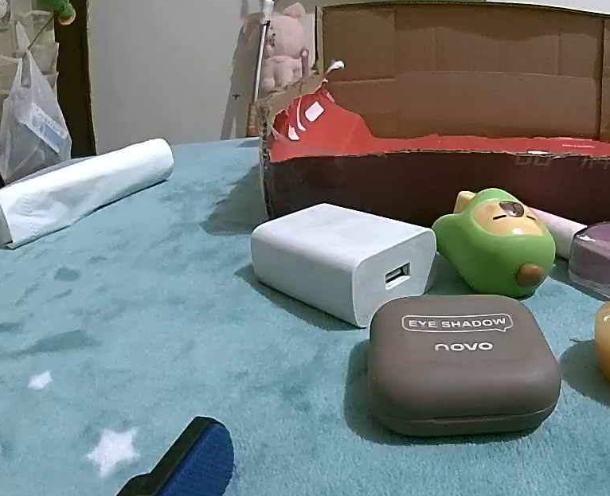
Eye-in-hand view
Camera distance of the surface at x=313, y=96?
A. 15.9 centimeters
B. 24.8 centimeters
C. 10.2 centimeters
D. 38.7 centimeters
D. 38.7 centimeters
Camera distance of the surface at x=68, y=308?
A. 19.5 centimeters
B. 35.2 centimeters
A. 19.5 centimeters
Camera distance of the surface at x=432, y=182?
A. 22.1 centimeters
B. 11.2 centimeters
A. 22.1 centimeters
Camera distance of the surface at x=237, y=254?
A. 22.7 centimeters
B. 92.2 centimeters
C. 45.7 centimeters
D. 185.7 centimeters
A. 22.7 centimeters
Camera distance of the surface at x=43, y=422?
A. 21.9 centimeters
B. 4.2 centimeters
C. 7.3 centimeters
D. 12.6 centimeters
D. 12.6 centimeters
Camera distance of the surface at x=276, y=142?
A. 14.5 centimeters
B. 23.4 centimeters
B. 23.4 centimeters
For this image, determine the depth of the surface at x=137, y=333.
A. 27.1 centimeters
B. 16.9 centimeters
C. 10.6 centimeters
B. 16.9 centimeters
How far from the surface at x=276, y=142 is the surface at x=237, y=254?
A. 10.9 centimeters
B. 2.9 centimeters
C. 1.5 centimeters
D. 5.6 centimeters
D. 5.6 centimeters
